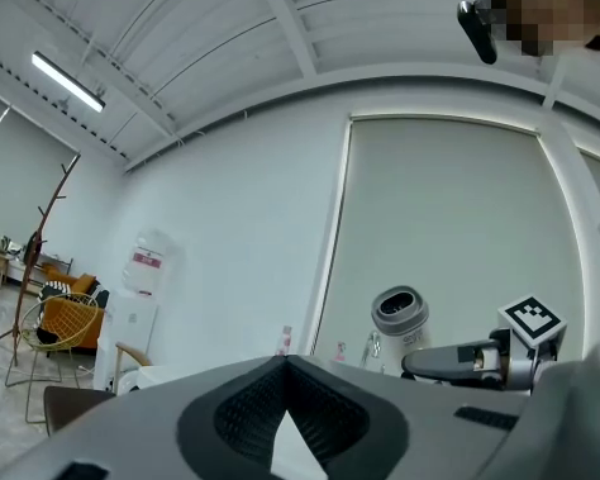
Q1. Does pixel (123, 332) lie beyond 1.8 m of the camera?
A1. No

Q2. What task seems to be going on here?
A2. Handling objects with a gripper

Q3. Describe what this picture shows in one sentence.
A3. A wide-angle view from a gripper shows a bright room with pale walls, a large covered window, a yellow wire chair and a water dispenser on the left, and a robotic device with a black-and-white marker cube on the right.

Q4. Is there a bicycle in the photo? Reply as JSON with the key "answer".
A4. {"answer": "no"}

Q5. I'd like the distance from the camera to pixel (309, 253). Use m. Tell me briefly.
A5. Roughly 0.894 m.

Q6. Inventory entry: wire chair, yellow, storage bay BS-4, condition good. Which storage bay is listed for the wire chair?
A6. BS-4

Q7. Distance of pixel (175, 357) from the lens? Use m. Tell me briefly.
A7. Looks like 0.890 m.

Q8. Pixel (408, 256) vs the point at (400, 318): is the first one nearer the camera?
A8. No

